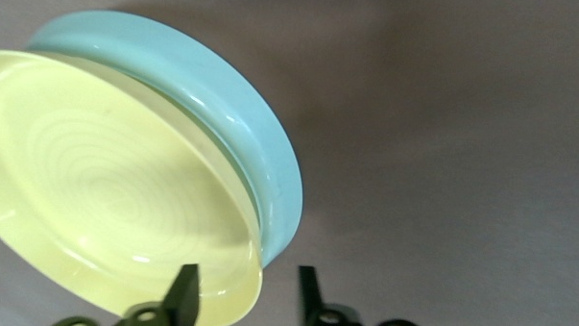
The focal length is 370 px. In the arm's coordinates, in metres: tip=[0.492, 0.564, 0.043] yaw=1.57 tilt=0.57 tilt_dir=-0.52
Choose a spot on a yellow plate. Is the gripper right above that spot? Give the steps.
Yellow plate: pixel (95, 178)
Where the gripper would land: (260, 259)
Gap right in the picture ≈ -0.087 m
Gap up in the picture ≈ 0.027 m
Picture right, in the arm's axes = (cos(yaw), sin(yaw)) = (cos(1.57), sin(1.57)) = (0.001, 1.000)
Picture up, in the arm's axes = (-sin(yaw), cos(yaw)) = (-1.000, 0.001)
Move = gap right × picture right + gap up × picture up = -0.087 × (0.001, 1.000) + 0.027 × (-1.000, 0.001) = (-0.027, -0.087) m
New position = tip + move = (0.492, 0.564) + (-0.027, -0.087) = (0.465, 0.477) m
Distance to move = √((-0.027)² + (-0.087)²) = 0.091 m
Lined up (within 0.02 m)? 0.091 ≥ 0.02, so no
